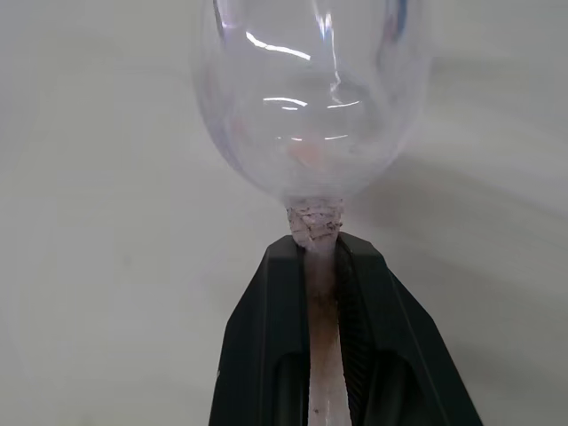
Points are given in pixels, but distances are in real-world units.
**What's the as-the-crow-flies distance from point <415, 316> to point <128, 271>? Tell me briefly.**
About 0.150 m apart.

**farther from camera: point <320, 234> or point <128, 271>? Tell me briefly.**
Point <128, 271> is further away.

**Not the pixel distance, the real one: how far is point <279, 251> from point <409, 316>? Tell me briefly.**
They're about 0.032 m apart.

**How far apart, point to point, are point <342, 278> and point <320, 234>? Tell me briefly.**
Around 0.012 m.

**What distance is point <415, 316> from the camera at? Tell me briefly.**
I'd estimate 0.065 m.

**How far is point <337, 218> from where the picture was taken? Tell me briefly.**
I'd say 0.087 m.

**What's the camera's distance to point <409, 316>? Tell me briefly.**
Approximately 0.065 m.

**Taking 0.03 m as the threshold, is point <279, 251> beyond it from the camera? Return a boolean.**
true

